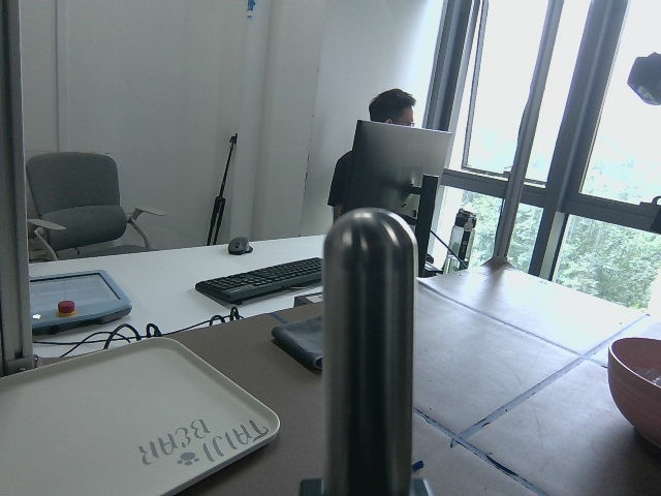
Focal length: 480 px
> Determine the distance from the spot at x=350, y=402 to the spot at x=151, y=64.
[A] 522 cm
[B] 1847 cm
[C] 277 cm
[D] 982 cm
[C]
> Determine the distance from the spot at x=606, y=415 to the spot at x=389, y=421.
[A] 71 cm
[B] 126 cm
[A]
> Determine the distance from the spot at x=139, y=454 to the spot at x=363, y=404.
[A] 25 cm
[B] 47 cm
[B]
